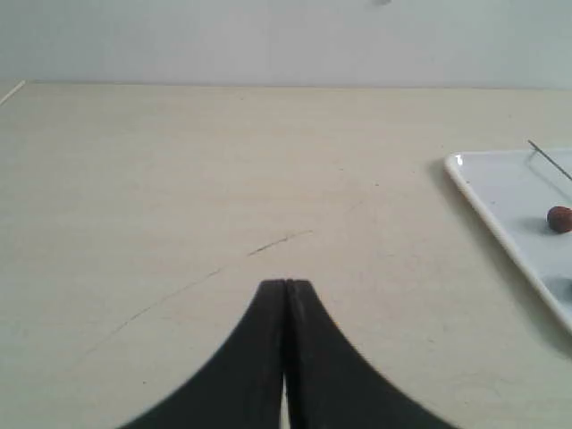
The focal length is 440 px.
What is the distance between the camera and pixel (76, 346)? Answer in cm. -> 29.7 centimetres.
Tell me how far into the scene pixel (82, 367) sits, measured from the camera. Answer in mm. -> 284 millimetres.
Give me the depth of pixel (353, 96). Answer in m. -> 0.647 metres.
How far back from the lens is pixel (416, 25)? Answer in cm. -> 61.7 centimetres.
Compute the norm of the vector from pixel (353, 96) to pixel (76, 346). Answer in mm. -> 490 millimetres.
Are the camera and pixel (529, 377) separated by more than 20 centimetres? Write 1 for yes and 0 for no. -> 1
